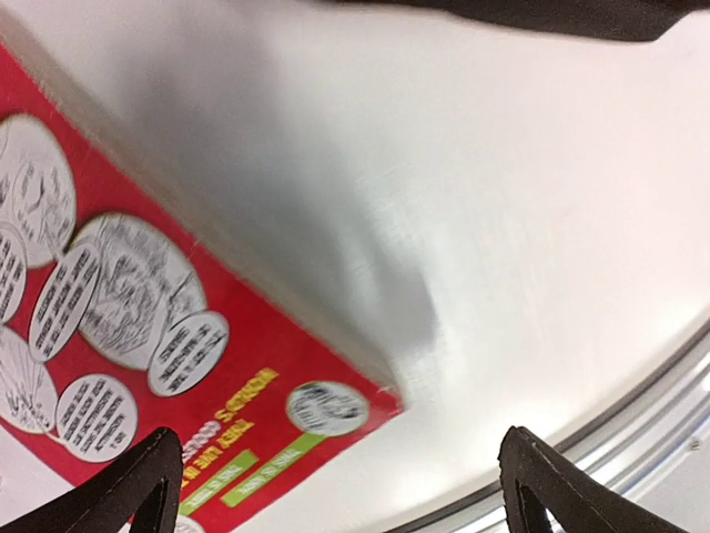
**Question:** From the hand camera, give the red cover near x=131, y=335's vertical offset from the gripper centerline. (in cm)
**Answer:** 2.7 cm up

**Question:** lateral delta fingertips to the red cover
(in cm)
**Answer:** 6.1 cm to the left

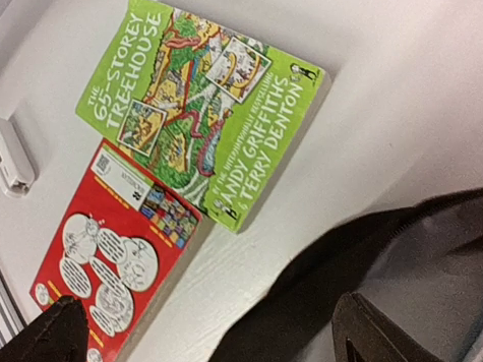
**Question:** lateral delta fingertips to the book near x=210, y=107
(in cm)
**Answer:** 0.4 cm to the left

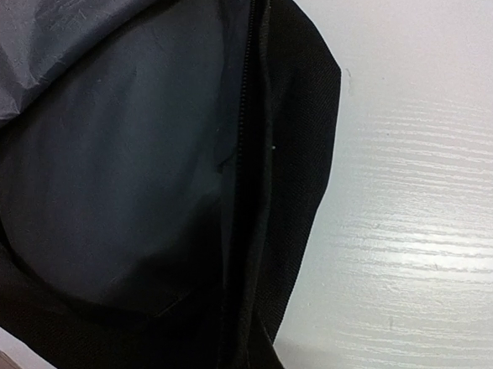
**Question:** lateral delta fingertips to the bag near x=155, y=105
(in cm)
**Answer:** 4.7 cm to the left

